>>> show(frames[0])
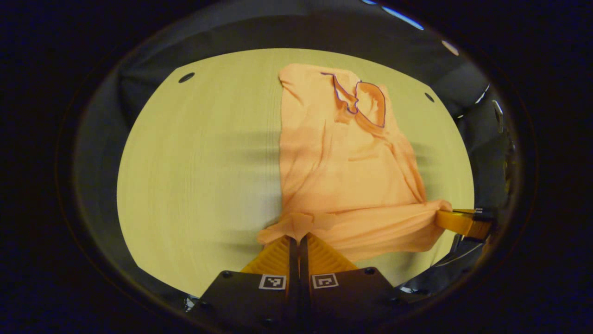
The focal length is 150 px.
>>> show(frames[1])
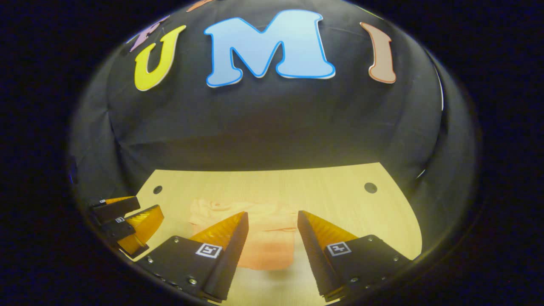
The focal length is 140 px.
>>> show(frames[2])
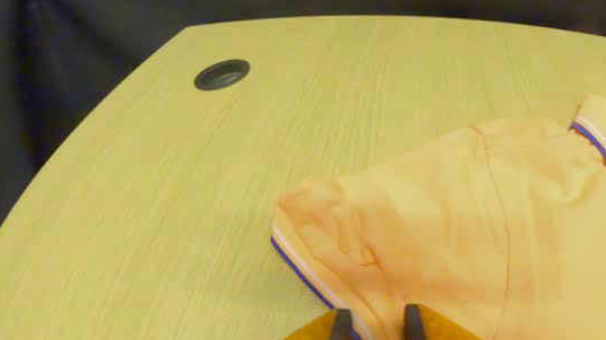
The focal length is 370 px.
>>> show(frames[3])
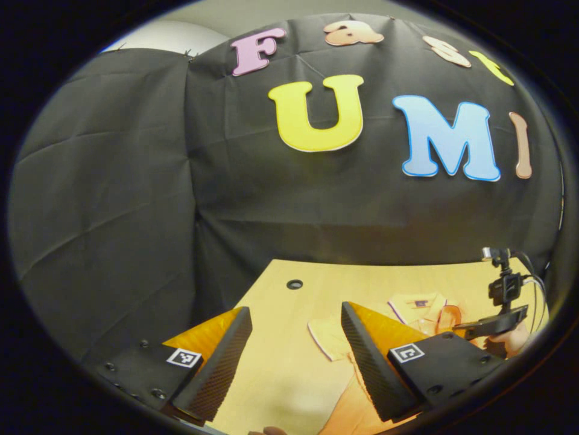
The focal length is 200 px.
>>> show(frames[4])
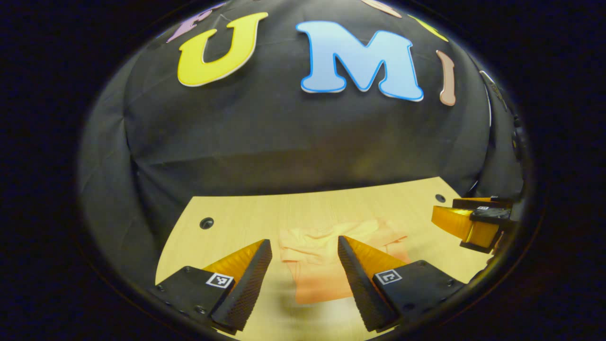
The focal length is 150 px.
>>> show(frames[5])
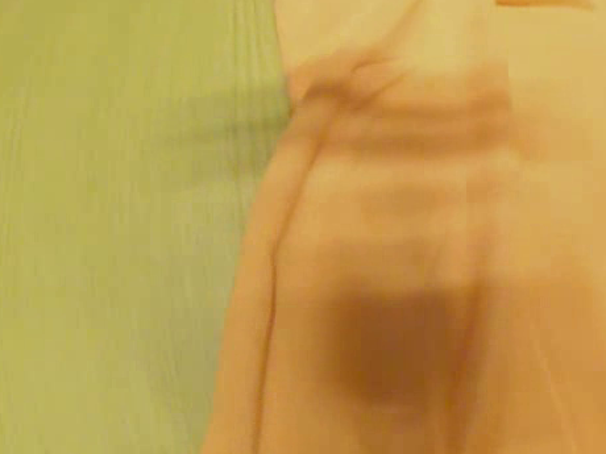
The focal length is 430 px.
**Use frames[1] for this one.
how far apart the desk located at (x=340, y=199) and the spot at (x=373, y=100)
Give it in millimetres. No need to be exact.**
approximately 339 mm

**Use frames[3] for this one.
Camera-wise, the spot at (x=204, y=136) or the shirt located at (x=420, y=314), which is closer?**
the shirt located at (x=420, y=314)

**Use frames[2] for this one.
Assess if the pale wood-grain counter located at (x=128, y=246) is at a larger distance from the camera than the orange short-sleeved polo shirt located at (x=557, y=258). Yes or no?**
yes

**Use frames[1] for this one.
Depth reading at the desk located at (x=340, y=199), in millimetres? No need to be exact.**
approximately 262 mm

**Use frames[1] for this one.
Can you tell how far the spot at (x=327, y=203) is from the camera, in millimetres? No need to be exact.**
approximately 260 mm

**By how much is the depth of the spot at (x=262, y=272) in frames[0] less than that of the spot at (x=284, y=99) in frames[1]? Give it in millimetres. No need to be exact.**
243 mm

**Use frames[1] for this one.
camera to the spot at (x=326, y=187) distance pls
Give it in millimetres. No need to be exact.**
approximately 302 mm

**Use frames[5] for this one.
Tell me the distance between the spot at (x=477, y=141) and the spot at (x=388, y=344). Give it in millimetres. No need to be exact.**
approximately 96 mm

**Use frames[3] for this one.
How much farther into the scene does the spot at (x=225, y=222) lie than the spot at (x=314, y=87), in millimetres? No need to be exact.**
approximately 259 mm

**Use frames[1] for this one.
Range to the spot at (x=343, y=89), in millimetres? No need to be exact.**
approximately 288 mm

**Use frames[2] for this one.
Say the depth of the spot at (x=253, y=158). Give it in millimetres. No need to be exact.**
approximately 248 mm

